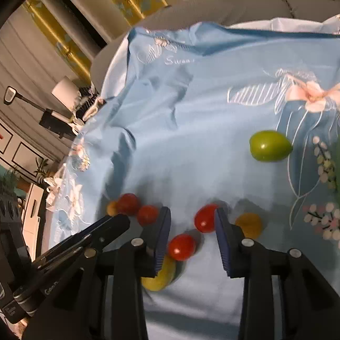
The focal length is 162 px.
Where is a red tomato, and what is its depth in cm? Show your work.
Location: (206, 218)
Opposite edges: (202, 233), (207, 204)
Apparent span = sqrt((207 - 202)**2 + (233 - 204)**2) = 29 px
Physical span ~ 2.8 cm
Distance from the camera = focal length * physical span / apparent span = 162 * 2.8 / 29 = 15.6 cm
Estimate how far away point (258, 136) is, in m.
0.150
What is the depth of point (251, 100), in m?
0.189
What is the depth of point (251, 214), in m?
0.131
